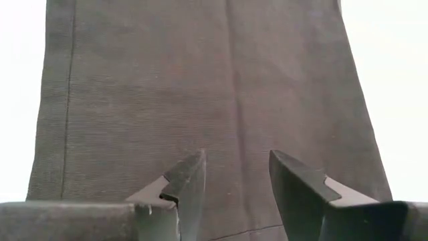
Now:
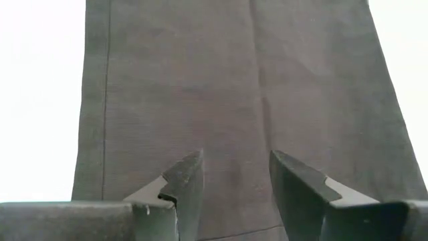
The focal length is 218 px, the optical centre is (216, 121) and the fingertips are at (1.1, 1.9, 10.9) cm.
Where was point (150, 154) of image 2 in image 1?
[117, 158]
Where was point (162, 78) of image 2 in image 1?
[131, 79]
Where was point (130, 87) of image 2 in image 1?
[96, 87]
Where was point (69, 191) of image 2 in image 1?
[23, 198]
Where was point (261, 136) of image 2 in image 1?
[234, 140]
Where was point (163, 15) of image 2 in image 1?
[134, 14]
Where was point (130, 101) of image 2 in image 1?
[96, 102]
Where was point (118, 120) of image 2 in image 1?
[82, 123]
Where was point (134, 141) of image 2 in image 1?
[99, 144]
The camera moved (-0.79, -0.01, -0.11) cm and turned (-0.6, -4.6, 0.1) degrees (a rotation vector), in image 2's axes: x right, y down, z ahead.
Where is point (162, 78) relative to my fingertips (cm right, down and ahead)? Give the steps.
Match in image 1: (131, 79)
Lens distortion: small
Corrected for the turn = (131, 79) rotated by (0.6, 4.6, -0.1) degrees = (150, 78)
Shift in x = 150 - 162 = -12 px
Pixels from centre = 150 - 216 = -66 px
Depth = (focal length * move right - pixels from centre * move ahead) / shift = (218 * (-0.79) - (-66) * (-0.11)) / (-12) = (-172.22 - 7.26) / (-12) = -179.48 / (-12) = 15.0 cm
Right of the camera = (x - centre x) * depth / focal length = (162 - 216) * 15.0 / 218 = -3.7 cm
Down from the camera = (y - centre y) * depth / focal length = (78 - 121) * 15.0 / 218 = -3.0 cm
Offset = (right, down, depth) - fingertips = (-3.7, -3.0, 15.0) - (1.1, 1.9, 10.9) = (-4.8, -4.9, 4.1) cm
Between the fingers? no
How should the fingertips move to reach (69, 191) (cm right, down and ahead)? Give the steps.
Match in image 1: (23, 198)
Lens distortion: small
Corrected for the turn = (23, 198) rotated by (0.6, 4.6, -0.1) degrees = (53, 191)
Shift in x = 53 - 69 = -16 px
Pixels from centre = 53 - 216 = -163 px
Depth = (focal length * move right - pixels from centre * move ahead) / shift = (218 * (-0.79) - (-163) * (-0.11)) / (-16) = (-172.22 - 17.93) / (-16) = -190.15 / (-16) = 11.9 cm
Right of the camera = (x - centre x) * depth / focal length = (69 - 216) * 11.9 / 218 = -8.0 cm
Down from the camera = (y - centre y) * depth / focal length = (191 - 121) * 11.9 / 218 = 3.8 cm
Offset = (right, down, depth) - fingertips = (-8.0, 3.8, 11.9) - (1.1, 1.9, 10.9) = (-9.1, 1.9, 1.0) cm
Between the fingers? no
